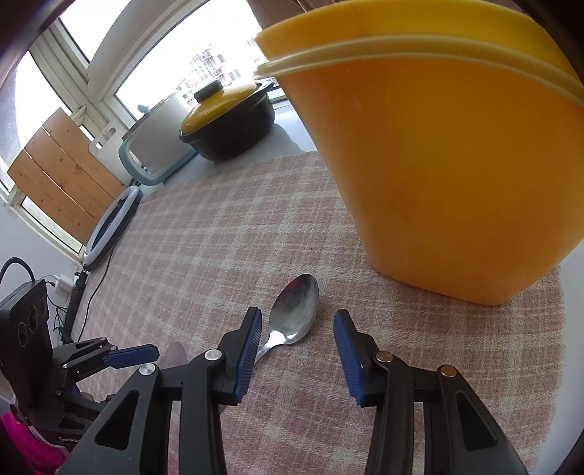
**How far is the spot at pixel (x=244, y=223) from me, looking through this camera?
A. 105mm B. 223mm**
B

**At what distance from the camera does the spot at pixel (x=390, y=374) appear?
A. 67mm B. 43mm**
A

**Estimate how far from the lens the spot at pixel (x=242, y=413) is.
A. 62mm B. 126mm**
B

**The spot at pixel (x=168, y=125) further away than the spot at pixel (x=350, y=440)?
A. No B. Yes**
B

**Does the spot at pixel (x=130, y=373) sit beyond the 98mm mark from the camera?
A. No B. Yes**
B

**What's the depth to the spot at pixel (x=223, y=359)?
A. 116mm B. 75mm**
B

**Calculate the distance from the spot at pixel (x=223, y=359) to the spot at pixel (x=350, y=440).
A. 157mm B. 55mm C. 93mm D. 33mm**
C

